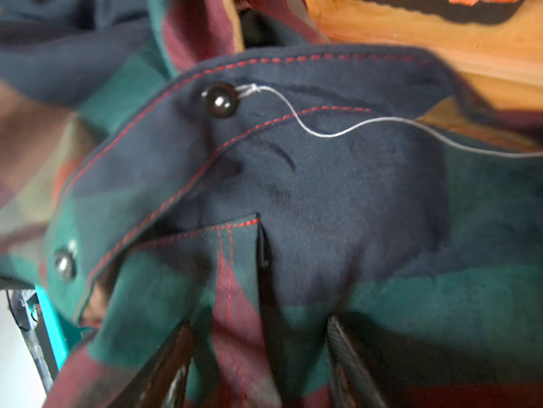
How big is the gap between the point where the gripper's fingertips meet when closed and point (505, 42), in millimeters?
364

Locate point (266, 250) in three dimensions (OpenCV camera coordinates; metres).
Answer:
(-0.002, 0.017, 0.094)

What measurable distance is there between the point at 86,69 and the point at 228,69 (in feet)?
0.182

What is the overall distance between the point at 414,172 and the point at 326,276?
50 mm

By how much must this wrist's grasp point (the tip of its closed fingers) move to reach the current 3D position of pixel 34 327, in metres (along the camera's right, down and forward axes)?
(-0.374, 0.135, 0.253)

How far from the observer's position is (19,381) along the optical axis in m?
0.332

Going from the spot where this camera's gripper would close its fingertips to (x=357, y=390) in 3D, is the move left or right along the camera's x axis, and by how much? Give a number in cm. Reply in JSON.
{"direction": "right", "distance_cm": 2.8}

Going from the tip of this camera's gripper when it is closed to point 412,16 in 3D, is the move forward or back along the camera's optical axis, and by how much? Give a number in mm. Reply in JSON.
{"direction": "forward", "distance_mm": 198}

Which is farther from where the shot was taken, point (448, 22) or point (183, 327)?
point (448, 22)

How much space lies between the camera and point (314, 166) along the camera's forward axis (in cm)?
9.2

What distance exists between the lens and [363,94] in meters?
0.088

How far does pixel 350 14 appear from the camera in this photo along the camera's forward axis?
32.7 centimetres

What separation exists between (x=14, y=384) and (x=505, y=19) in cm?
78.2

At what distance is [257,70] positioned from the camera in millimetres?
84

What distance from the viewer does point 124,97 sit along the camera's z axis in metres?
0.088

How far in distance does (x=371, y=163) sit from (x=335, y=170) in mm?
14

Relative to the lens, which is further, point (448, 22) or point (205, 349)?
point (448, 22)

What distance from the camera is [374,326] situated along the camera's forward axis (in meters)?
0.092

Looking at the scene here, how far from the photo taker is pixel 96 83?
86 millimetres

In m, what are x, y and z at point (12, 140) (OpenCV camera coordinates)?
(-0.098, -0.022, 0.081)

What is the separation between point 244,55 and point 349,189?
0.061 m

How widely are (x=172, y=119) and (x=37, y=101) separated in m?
0.053

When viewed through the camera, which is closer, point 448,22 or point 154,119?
point 154,119

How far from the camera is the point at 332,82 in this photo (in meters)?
0.086

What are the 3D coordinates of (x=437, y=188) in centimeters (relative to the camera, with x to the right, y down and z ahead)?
(6.4, -0.6, 9.0)
